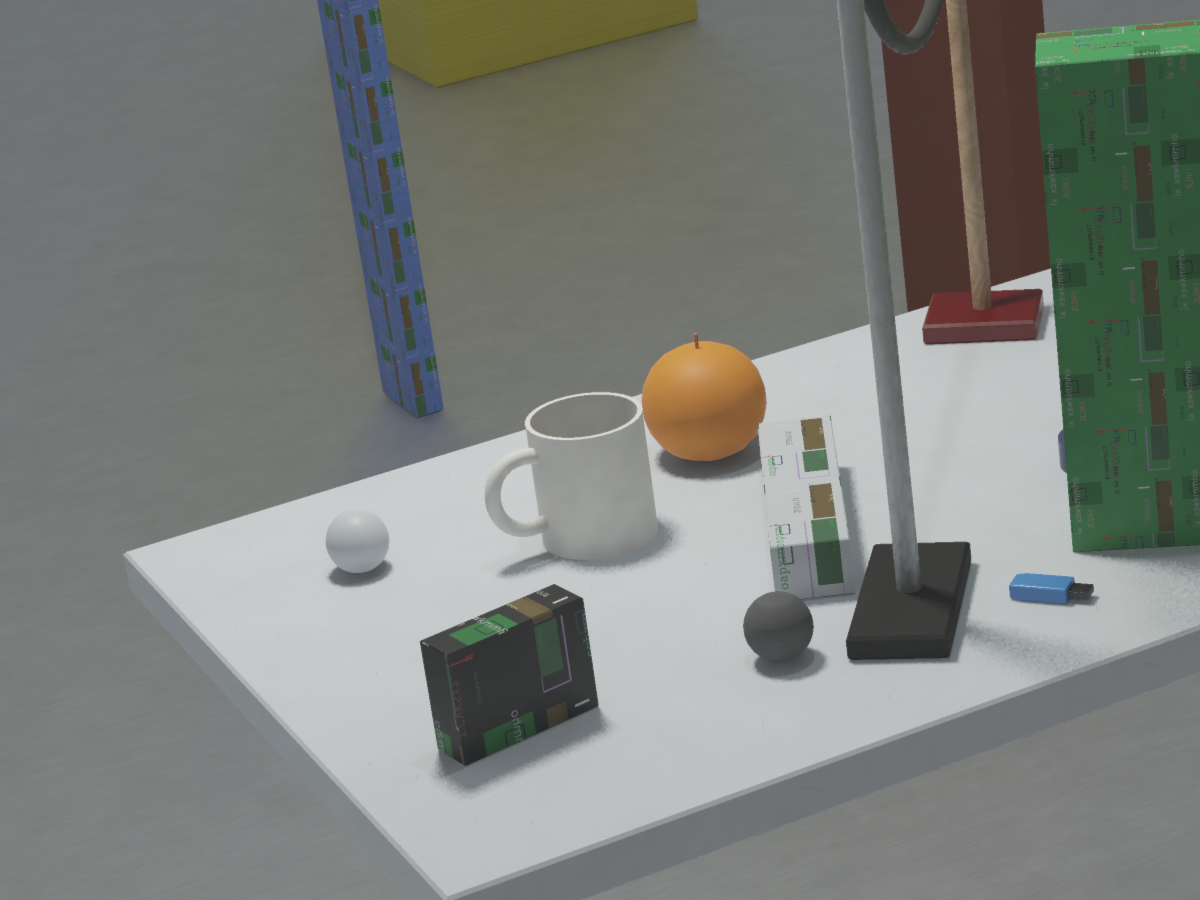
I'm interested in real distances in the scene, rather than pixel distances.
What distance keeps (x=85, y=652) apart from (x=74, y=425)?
2.155 ft

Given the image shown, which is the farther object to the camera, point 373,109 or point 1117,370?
point 373,109

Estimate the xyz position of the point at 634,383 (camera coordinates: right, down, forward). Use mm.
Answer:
(41, -80, 3824)

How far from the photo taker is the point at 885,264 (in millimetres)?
1749

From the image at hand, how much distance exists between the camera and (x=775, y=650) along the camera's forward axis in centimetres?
178.2

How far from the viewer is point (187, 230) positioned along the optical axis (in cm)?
458.0

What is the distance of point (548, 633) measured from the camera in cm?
174.4

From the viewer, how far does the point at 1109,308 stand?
5.955 feet

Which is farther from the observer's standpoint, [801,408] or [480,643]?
[801,408]

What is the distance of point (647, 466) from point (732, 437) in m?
0.098

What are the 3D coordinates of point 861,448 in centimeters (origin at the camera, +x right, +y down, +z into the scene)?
(16.9, -0.1, 206.0)

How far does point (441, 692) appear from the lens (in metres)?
1.728

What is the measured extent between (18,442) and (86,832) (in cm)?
102.7

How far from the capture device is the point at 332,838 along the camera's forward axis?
9.531 feet

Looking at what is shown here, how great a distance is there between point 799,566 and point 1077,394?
0.621 feet

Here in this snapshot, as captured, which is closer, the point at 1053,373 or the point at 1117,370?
the point at 1117,370

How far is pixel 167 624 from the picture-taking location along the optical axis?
2.002 metres
